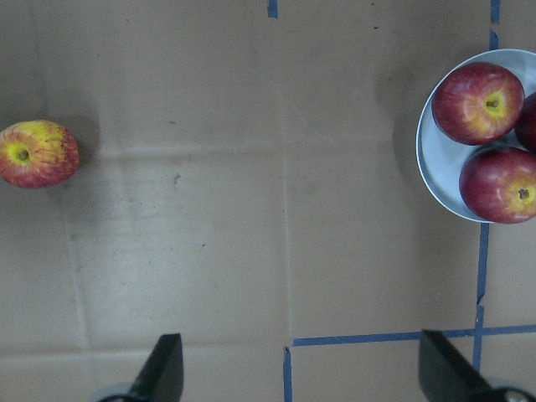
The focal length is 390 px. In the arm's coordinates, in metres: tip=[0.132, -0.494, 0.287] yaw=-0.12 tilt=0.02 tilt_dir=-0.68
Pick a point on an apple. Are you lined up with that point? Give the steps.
Apple: pixel (39, 157)
Where the gripper would land: (277, 224)
Error right in the image ≈ -0.221 m
Error up in the image ≈ 0.081 m
Image right, in the arm's axes = (cos(yaw), sin(yaw)) = (cos(-0.12), sin(-0.12)) = (0.993, -0.120)
Image up, in the arm's axes = (-sin(yaw), cos(yaw)) = (0.120, 0.993)
Move = error right · image right + error up · image up = -0.221 · (0.993, -0.120) + 0.081 · (0.120, 0.993) = (-0.210, 0.107) m
Target = tip + move = (0.132, -0.494) + (-0.210, 0.107) = (-0.078, -0.387) m
Length of the move = √((-0.210)² + 0.107²) = 0.236 m
Lined up (within 0.02 m)? 0.236 ≥ 0.02, so no
